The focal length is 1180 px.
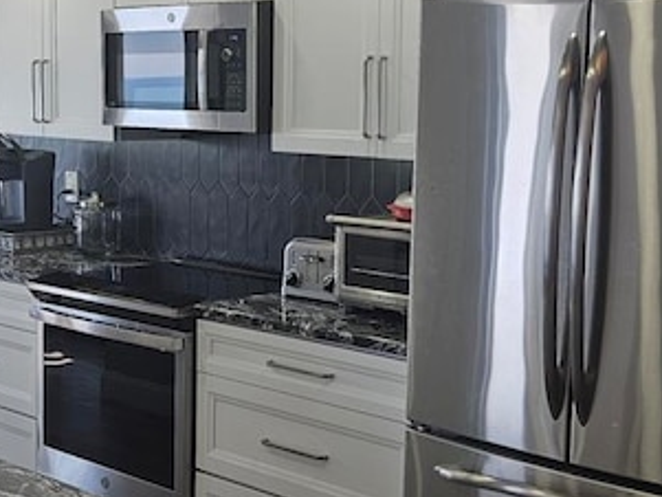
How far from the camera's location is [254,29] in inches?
142

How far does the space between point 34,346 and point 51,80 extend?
3.42ft

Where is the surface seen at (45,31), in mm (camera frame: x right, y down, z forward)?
(-1075, -815, 4376)

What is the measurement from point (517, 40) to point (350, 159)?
4.45ft

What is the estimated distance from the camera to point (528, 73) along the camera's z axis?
2532mm

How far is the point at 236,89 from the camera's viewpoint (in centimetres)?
371

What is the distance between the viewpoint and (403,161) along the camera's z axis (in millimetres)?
3645

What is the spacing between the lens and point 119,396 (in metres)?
3.63

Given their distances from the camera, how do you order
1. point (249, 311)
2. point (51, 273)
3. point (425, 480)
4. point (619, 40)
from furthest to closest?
point (51, 273), point (249, 311), point (425, 480), point (619, 40)

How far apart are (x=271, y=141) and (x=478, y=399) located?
1.36 meters

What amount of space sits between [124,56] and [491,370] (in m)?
2.00

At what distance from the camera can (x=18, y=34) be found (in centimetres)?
449

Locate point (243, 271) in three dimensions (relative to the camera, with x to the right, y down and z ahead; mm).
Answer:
(-307, 80, 4110)

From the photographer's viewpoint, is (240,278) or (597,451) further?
(240,278)

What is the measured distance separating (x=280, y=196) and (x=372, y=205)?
418mm

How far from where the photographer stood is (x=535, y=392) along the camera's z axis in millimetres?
2584

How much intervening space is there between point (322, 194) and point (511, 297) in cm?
145

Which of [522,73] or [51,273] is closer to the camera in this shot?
[522,73]

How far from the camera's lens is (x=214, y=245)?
4.31 metres

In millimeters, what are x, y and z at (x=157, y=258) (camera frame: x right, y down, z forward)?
(-656, 37, 4439)

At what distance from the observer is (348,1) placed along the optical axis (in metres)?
3.42

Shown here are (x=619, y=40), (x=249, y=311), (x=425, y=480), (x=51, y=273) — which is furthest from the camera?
(x=51, y=273)

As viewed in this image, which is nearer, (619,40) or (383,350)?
(619,40)
